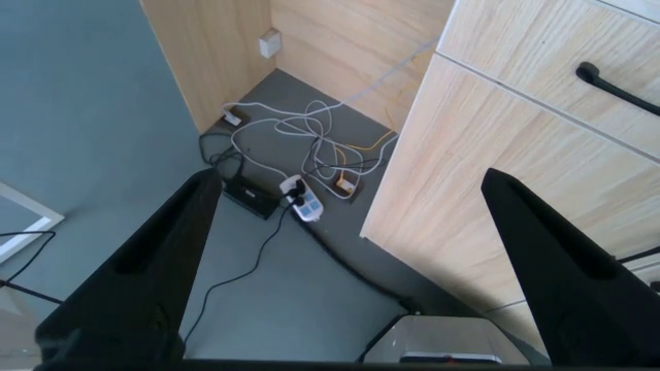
Seen from the camera, which is farther off, the spot at (x=23, y=153) or the spot at (x=502, y=306)?
The spot at (x=23, y=153)
The spot at (x=641, y=97) or the spot at (x=253, y=292), farther from camera?
The spot at (x=253, y=292)
In this picture, how far from the camera is the spot at (x=195, y=136)?
123.8 cm
Can you estimate how far the spot at (x=400, y=65) is from the spot at (x=249, y=314)?
86.9 cm
please estimate depth for the spot at (x=249, y=314)
97.5 cm
Is the spot at (x=400, y=65) more than 70 cm from where the picture was taken?
Yes
Roughly how far is the spot at (x=195, y=136) from the spot at (x=502, y=306) in the actual scene?
111.4 cm
